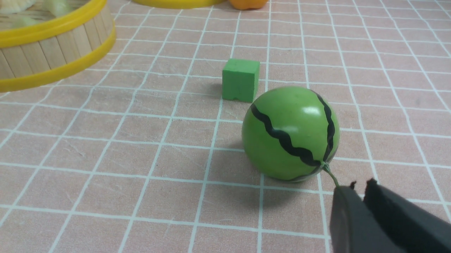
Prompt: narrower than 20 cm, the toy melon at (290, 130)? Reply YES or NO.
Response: YES

